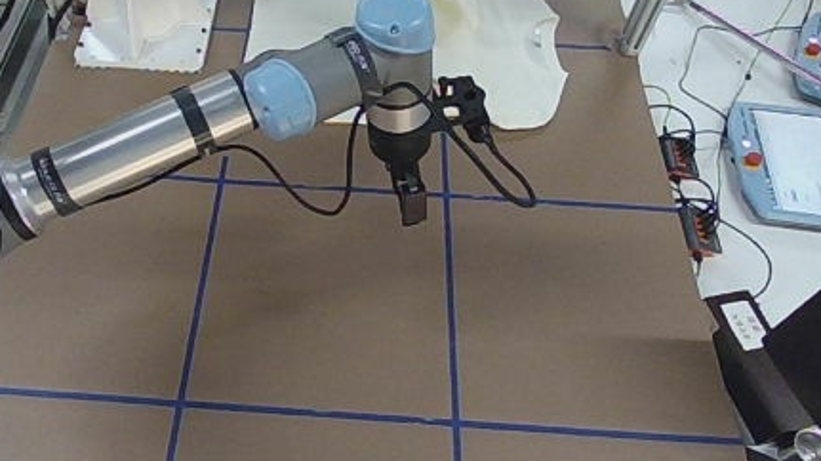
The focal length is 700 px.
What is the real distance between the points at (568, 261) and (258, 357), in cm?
53.3
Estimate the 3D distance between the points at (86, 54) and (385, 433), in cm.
94.1
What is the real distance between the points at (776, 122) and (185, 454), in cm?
133.8
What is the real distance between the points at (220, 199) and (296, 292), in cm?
22.9
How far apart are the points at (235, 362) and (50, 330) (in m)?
0.293
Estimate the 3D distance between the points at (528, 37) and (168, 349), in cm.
96.6
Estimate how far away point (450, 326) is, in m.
1.094
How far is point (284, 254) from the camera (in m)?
1.166
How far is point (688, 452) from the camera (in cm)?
98.1
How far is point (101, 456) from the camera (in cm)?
97.9
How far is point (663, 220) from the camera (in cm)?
120.6
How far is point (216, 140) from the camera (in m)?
0.783
